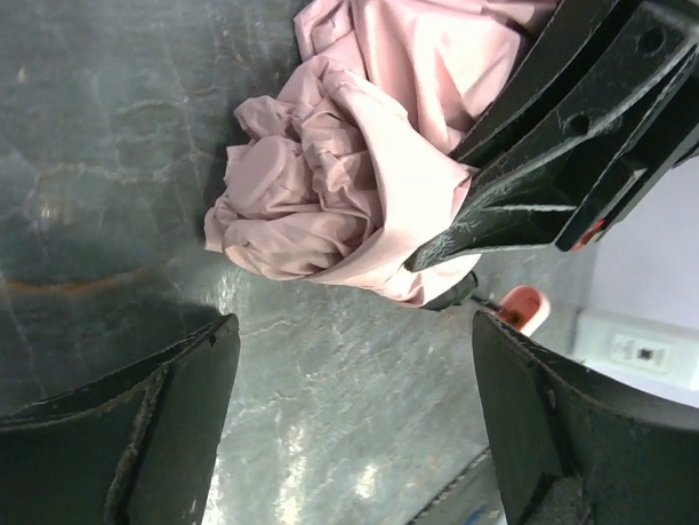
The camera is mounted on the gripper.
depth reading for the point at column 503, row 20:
16.9 cm
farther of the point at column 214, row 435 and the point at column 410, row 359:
the point at column 410, row 359
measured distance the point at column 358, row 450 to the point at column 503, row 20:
20.7 cm
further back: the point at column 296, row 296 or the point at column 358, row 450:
the point at column 358, row 450
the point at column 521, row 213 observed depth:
20.2 cm
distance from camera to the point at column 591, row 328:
64.8 cm
